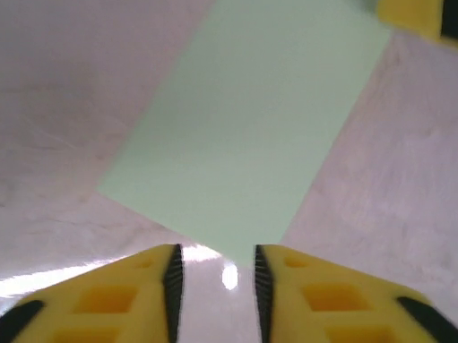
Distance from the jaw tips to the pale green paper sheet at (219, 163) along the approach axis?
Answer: about 7.2 cm
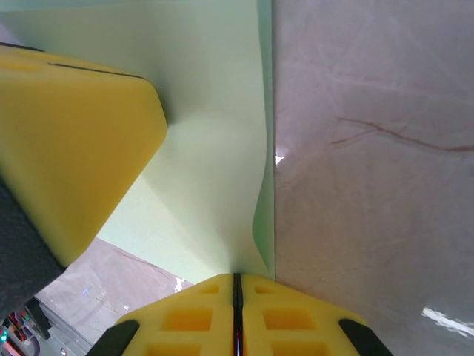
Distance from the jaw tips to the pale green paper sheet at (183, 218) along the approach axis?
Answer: about 1.2 cm
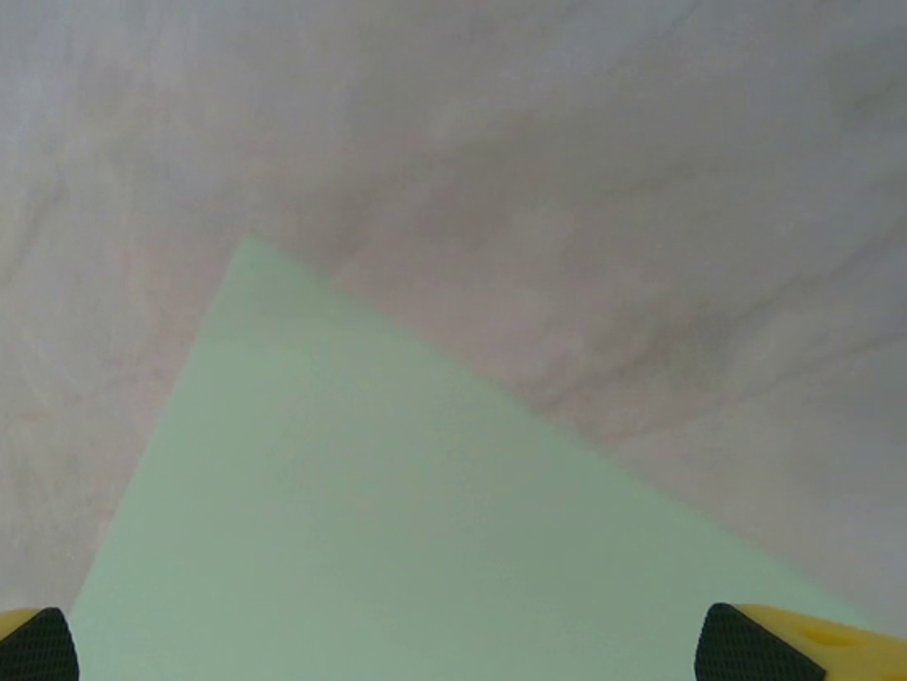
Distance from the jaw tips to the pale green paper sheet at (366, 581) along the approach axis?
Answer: about 6.1 cm
